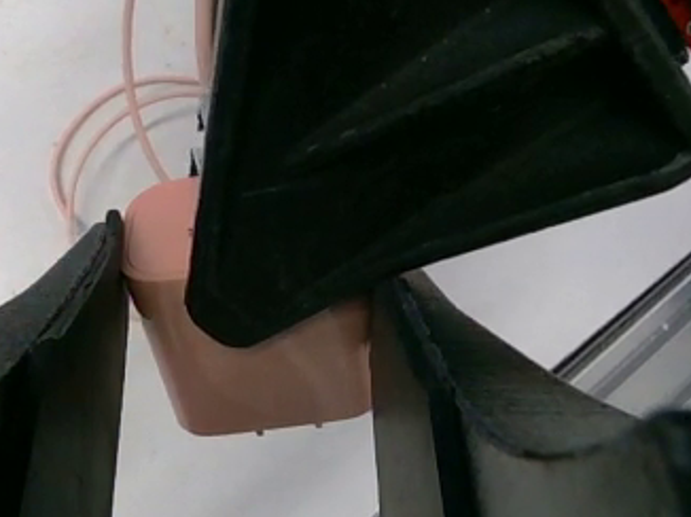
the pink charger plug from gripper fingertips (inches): 0.9
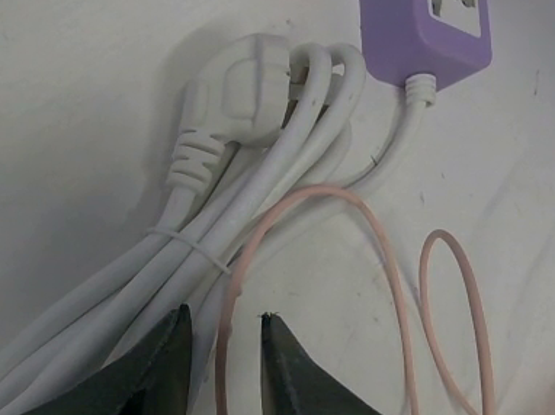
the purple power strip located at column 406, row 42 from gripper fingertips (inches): 6.0
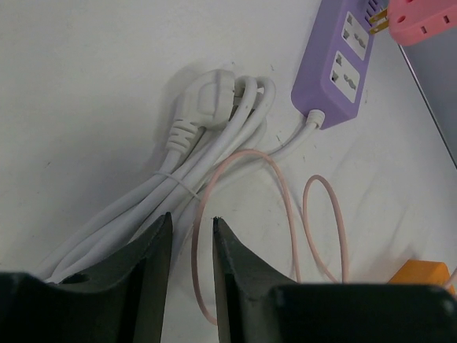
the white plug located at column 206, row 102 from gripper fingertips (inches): 2.7
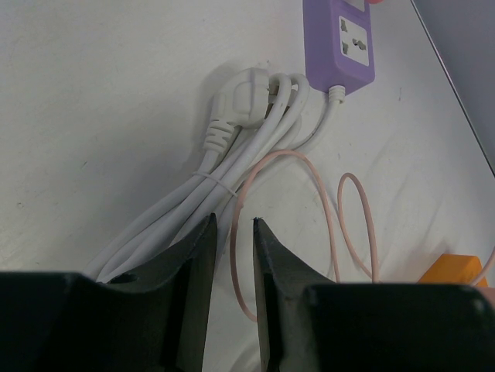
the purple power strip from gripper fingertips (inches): 7.0
